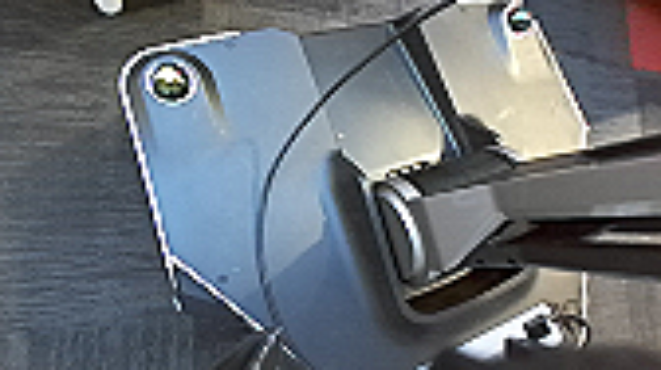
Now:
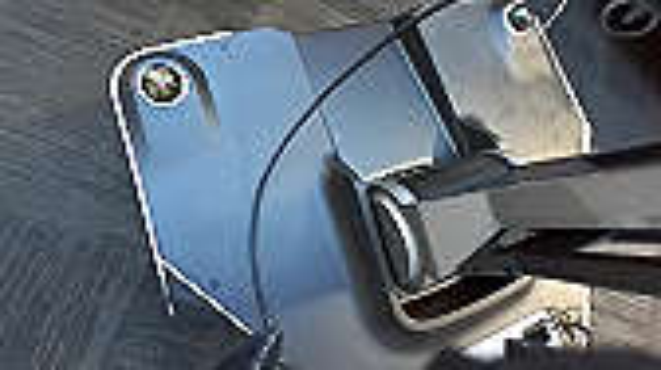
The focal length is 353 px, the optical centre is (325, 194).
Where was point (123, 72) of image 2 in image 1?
moved
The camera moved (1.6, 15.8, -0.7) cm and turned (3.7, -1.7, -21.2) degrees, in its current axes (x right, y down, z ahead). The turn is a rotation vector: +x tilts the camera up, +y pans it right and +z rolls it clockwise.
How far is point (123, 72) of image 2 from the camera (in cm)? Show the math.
In image 1: it moved, so can't triangulate
Depth by eye ≈ 38.8 cm
